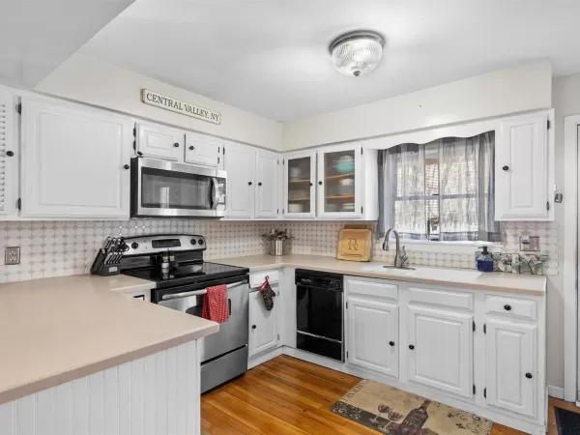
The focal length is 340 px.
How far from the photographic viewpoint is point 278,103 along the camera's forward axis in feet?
10.5

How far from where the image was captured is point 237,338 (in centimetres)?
275

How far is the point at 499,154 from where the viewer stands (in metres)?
2.55

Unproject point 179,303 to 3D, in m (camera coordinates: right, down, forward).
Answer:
(-0.76, 0.59, 2.33)

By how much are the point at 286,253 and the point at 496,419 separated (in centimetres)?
243

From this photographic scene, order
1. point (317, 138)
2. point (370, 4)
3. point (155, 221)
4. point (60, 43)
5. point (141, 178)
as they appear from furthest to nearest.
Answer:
point (317, 138) > point (155, 221) > point (141, 178) > point (370, 4) > point (60, 43)

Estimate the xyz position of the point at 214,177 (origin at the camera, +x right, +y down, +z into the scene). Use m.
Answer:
(-0.66, -0.35, 2.92)

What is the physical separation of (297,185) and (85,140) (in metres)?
2.08

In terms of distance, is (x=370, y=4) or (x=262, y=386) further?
(x=262, y=386)

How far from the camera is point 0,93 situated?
187cm

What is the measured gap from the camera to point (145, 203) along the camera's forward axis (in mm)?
2480

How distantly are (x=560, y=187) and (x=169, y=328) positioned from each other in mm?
2893

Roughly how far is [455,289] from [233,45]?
2191 millimetres

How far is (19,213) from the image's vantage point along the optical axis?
196cm

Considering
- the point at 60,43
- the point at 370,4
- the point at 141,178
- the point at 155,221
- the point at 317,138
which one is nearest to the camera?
the point at 60,43

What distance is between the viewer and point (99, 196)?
7.48 ft

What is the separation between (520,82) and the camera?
7.91ft

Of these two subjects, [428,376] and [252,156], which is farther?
[252,156]

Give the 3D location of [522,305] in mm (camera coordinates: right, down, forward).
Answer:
(1449, 553, 2143)

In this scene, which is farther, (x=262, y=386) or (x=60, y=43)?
(x=262, y=386)

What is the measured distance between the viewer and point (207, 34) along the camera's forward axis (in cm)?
199

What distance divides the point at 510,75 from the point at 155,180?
2696 mm

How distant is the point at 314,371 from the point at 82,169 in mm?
2402
